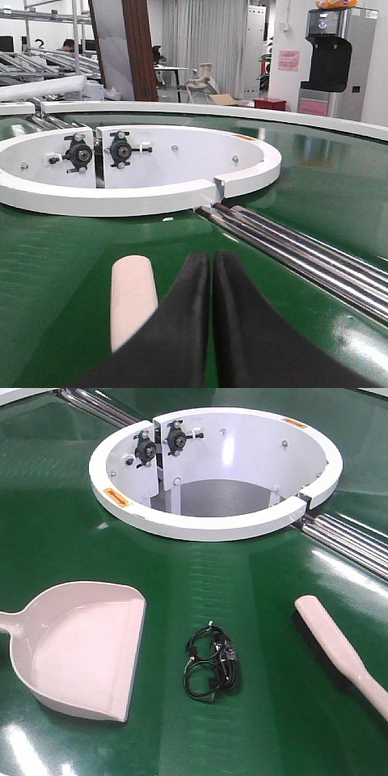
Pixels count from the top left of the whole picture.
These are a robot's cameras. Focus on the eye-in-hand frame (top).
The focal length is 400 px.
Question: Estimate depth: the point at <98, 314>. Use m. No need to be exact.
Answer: 0.41m

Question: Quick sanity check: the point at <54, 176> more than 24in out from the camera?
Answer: Yep

